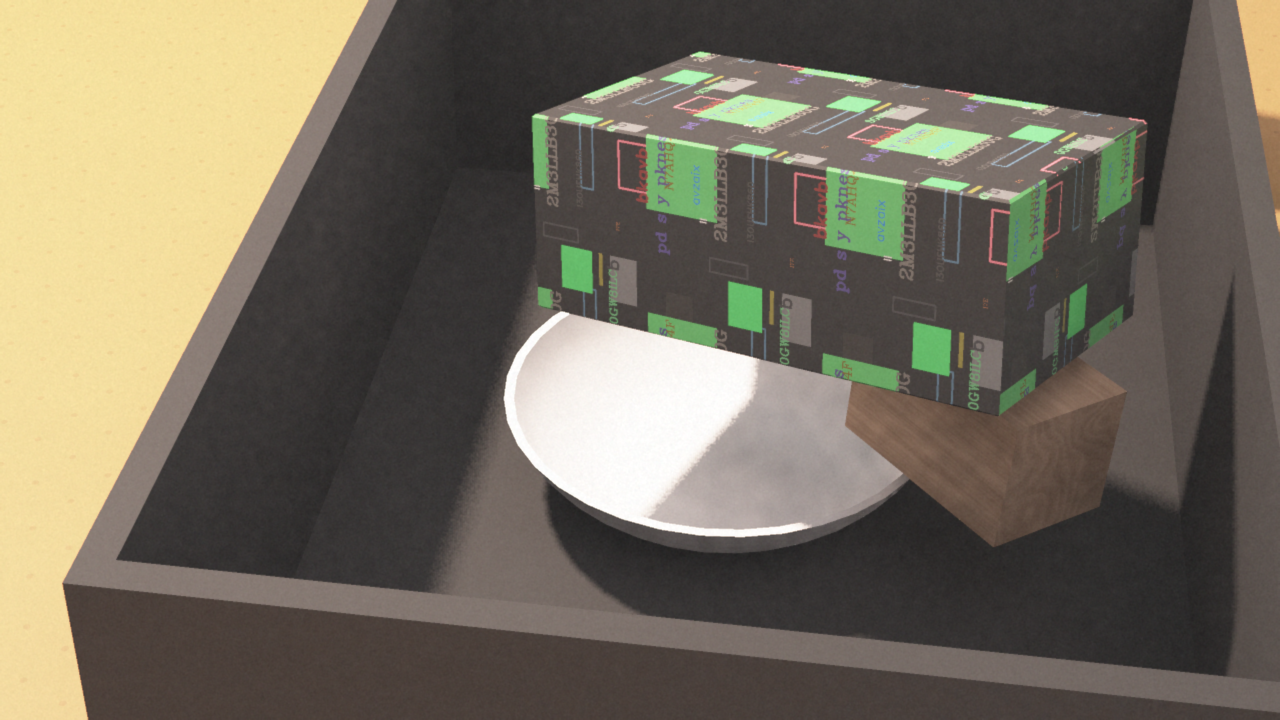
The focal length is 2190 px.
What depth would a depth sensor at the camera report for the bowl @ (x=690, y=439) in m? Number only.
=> 0.746
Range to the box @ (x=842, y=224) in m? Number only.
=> 0.610
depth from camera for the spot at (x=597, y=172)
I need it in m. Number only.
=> 0.655
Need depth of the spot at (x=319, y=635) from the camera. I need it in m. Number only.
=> 0.514
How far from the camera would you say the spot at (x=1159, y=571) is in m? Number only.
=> 0.700
